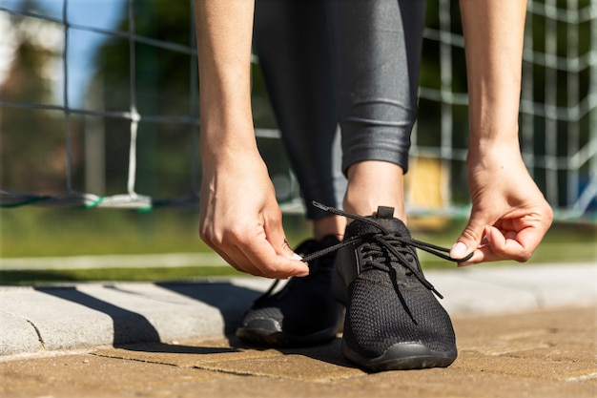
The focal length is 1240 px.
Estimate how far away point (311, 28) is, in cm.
140.5
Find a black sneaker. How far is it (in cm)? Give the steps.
Pixel: (388, 297)
Opposite edges: (361, 217), (413, 367)
Size in the image = sqrt((413 - 361)**2 + (367 - 217)**2) = 159 px
True size ~ 14.2 cm
Depth = focal length * true size / size in the image = 1240 * 14.2 / 159 = 110.7 cm
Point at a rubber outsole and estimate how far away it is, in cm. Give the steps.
Pixel: (402, 358)
Opposite edges: (346, 358), (457, 355)
Size in the image = sqrt((457 - 346)**2 + (358 - 355)**2) = 111 px
True size ~ 9.5 cm
Depth = focal length * true size / size in the image = 1240 * 9.5 / 111 = 106.1 cm
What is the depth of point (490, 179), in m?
1.137
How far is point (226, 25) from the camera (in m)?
1.098
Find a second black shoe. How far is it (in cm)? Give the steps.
Pixel: (298, 306)
Opposite edges: (261, 345), (338, 240)
Size in the image = sqrt((338 - 261)**2 + (345 - 240)**2) = 130 px
True size ~ 13.0 cm
Depth = focal length * true size / size in the image = 1240 * 13.0 / 130 = 124.0 cm
